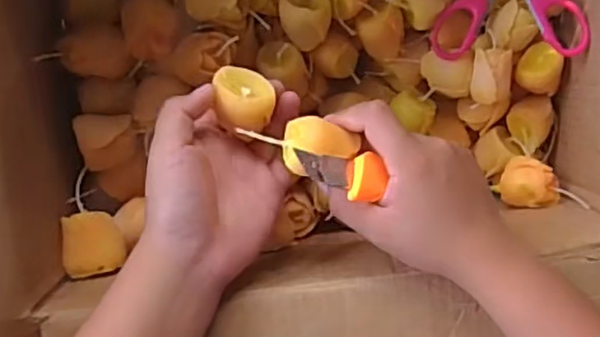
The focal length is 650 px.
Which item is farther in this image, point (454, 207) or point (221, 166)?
point (221, 166)

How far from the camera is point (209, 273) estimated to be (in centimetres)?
37.7

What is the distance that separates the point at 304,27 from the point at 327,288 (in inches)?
7.29

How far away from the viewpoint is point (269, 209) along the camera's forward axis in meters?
0.409

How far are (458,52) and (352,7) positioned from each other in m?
0.086

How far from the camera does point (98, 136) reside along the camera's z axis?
0.465 metres

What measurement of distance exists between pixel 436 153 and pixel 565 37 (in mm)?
200

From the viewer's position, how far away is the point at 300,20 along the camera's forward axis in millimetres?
459

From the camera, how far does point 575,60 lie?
471 mm

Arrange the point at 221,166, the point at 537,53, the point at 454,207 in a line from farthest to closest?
the point at 537,53 > the point at 221,166 > the point at 454,207

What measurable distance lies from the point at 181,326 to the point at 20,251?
4.23 inches

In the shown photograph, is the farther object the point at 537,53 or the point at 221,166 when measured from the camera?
the point at 537,53

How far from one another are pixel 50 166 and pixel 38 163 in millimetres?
15

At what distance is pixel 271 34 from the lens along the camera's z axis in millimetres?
490

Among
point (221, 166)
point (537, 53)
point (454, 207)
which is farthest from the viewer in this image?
point (537, 53)

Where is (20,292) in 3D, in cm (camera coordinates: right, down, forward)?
(-15.8, 7.2, 39.6)

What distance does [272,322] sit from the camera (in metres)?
0.397

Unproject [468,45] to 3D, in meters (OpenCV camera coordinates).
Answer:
(0.127, -0.092, 0.471)

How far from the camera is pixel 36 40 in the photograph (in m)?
0.439

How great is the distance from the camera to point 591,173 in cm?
45.9

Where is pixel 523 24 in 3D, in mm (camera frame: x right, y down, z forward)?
(166, -107, 463)

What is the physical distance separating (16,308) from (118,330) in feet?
0.261
